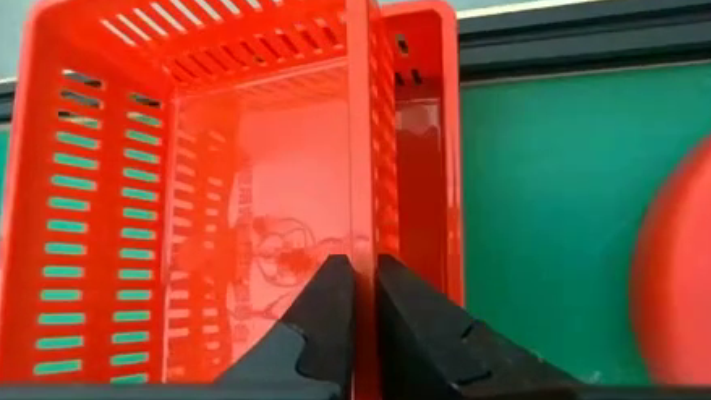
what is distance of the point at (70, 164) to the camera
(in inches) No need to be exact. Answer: 6 in
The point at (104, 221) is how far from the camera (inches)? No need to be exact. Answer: 7 in
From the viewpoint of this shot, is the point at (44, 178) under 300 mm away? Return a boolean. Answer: true
